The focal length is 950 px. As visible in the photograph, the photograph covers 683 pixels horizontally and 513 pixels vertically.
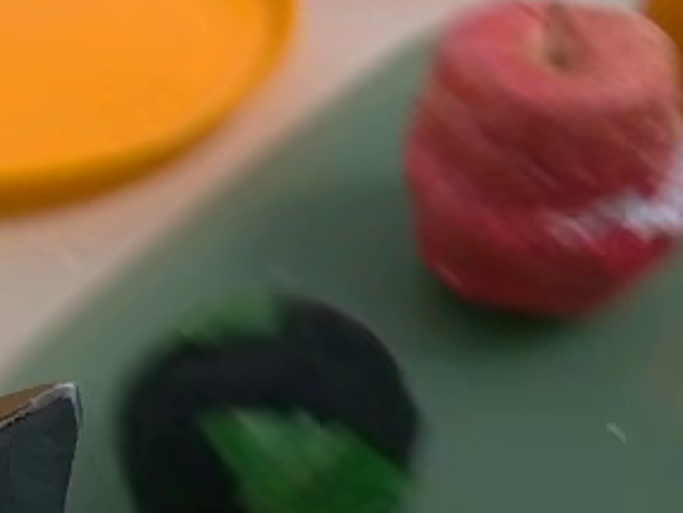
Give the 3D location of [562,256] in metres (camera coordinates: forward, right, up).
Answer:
(0.219, 0.051, 0.000)

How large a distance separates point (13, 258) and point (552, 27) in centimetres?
15.5

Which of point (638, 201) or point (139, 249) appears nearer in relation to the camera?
point (638, 201)

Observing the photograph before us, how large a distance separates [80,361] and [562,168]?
0.409 feet

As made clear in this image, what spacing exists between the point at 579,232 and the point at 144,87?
0.545ft

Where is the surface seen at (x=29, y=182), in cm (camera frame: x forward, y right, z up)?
(27.1, -8.9, 2.1)

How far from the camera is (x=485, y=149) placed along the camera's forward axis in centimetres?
21.7

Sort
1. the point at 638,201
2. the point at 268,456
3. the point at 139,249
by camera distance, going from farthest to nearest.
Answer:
the point at 139,249 → the point at 638,201 → the point at 268,456

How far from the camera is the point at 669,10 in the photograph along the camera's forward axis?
11.63 inches

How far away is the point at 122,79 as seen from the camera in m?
0.323

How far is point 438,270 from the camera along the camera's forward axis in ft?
0.783

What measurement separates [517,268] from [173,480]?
0.333 ft

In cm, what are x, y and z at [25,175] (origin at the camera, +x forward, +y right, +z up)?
(26.8, -9.0, 2.3)

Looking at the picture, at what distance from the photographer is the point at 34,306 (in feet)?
0.813

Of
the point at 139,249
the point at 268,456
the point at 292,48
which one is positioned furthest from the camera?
the point at 292,48

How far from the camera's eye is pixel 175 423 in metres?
0.162

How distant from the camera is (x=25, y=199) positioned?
27.5 cm

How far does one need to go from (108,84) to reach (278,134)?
61mm

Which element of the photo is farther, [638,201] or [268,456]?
[638,201]

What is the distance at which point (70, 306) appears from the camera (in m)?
0.248

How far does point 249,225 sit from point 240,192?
0.053 ft

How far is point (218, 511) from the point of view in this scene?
0.156m
